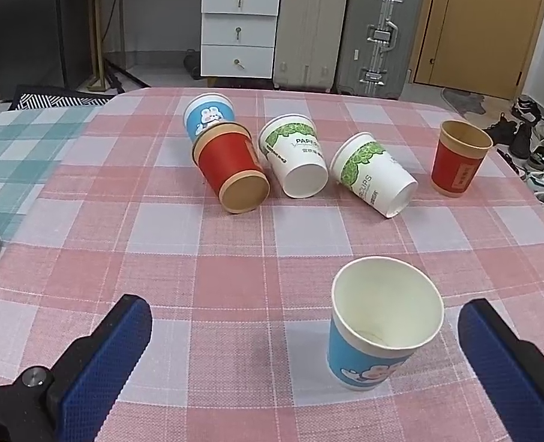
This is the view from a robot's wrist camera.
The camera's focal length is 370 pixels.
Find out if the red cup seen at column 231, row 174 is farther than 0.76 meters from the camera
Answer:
Nope.
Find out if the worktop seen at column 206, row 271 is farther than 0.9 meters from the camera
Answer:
Nope.
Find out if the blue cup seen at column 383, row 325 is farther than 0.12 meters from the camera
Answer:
Yep.
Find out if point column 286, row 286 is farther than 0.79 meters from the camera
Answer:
Nope.
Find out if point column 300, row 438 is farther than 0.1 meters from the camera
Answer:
Yep.
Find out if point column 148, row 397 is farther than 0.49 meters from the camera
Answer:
Nope.
